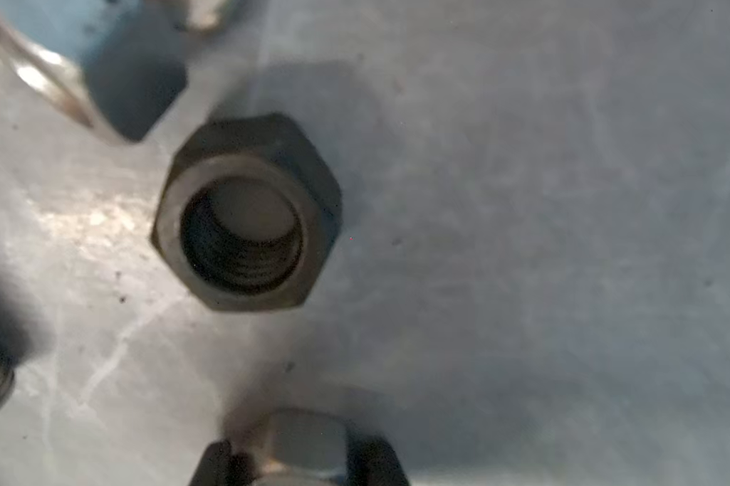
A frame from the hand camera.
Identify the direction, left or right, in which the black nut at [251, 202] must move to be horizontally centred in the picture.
right
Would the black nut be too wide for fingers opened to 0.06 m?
no
